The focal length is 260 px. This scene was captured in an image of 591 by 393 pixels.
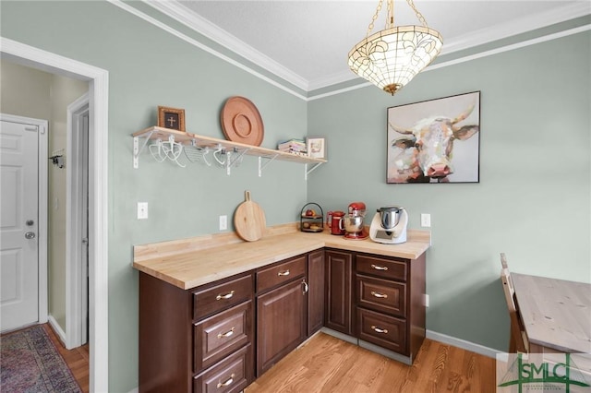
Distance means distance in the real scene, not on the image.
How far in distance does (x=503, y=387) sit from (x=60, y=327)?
3.50 metres

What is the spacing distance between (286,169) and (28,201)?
255 cm

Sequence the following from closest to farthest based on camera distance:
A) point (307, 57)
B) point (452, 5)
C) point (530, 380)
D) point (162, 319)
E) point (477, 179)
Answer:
point (530, 380), point (162, 319), point (452, 5), point (477, 179), point (307, 57)

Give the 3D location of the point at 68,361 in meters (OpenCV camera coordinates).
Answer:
(-1.76, 1.28, 2.01)

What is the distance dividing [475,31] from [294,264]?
2.35m

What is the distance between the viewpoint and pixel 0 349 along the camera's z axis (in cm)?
214

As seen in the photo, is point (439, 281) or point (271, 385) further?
point (439, 281)

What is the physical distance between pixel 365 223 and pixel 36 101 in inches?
139

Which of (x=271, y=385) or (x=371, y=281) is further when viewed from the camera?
(x=371, y=281)

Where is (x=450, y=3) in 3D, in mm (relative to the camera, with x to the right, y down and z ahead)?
(1051, -1314, 1760)

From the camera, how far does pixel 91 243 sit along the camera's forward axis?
1506mm

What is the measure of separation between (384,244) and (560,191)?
49.5 inches

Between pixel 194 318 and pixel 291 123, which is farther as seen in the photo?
pixel 291 123

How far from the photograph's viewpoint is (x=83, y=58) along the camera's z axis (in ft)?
4.75

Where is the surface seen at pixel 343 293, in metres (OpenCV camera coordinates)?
(0.42, 0.85, 2.27)

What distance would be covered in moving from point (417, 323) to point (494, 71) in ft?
6.93

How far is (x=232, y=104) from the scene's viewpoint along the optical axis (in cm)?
221

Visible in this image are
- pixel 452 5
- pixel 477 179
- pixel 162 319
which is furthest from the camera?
pixel 477 179

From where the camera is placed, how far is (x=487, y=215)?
2086 millimetres

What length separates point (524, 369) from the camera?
108 cm

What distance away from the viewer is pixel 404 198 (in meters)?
2.47

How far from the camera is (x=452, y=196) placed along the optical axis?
2.23 m

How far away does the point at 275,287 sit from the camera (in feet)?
6.04
